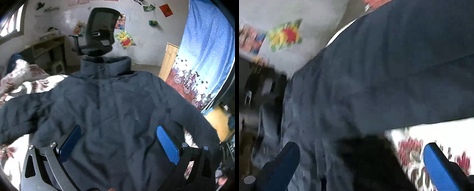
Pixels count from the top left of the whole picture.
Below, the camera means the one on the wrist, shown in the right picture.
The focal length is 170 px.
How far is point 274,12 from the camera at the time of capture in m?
1.64

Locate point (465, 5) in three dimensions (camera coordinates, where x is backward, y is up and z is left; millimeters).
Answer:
(-93, 66, -79)

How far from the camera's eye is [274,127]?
52.5 cm

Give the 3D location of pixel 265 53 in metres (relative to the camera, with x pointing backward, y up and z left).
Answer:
(-1.731, 0.484, 1.047)

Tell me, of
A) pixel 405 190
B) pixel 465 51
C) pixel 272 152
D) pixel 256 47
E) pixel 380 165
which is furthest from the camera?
pixel 256 47

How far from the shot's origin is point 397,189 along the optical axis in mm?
184

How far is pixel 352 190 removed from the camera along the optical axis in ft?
0.65

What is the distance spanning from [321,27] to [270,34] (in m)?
0.63

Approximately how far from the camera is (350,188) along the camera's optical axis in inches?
7.92

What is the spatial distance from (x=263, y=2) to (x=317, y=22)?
0.72m

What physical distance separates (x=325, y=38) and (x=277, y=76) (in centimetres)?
98.3

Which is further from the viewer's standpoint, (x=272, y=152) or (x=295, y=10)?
(x=295, y=10)

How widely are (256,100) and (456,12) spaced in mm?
1240

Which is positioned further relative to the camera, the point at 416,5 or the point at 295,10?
the point at 295,10

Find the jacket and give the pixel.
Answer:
(420, 57)

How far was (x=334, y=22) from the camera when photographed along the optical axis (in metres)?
2.00

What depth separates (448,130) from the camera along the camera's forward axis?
155mm

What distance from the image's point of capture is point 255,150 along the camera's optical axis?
0.54 metres
